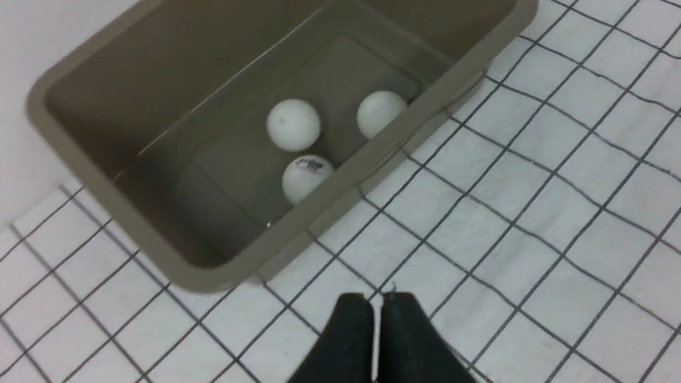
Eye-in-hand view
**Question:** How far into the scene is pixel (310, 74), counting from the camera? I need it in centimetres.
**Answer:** The depth is 52.0 cm.

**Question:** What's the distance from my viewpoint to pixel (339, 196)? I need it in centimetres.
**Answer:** 36.5 cm or so.

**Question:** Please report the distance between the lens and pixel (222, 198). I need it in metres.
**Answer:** I'd estimate 0.477 m.

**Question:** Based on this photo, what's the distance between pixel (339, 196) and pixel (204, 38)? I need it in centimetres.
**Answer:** They're about 20.3 cm apart.

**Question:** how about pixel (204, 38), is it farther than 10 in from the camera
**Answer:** Yes

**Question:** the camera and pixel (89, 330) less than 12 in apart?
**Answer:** No

